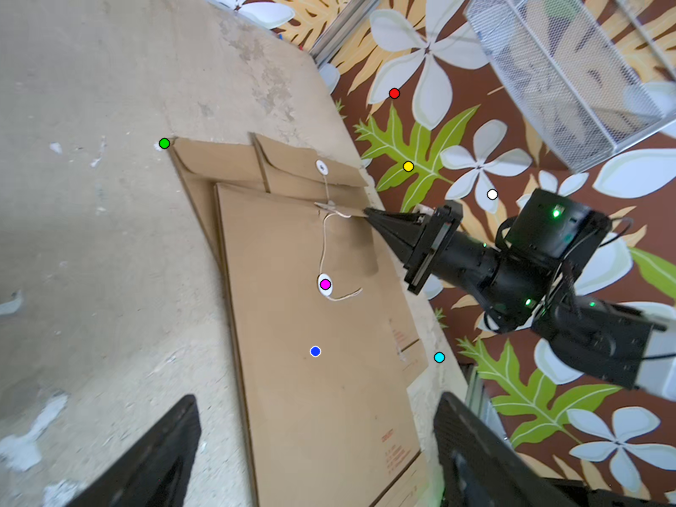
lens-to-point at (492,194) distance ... 545 mm
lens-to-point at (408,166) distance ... 617 mm
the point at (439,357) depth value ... 518 mm
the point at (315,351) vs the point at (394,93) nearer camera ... the point at (315,351)
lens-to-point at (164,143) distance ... 251 mm
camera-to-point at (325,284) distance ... 347 mm
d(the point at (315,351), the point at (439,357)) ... 309 mm
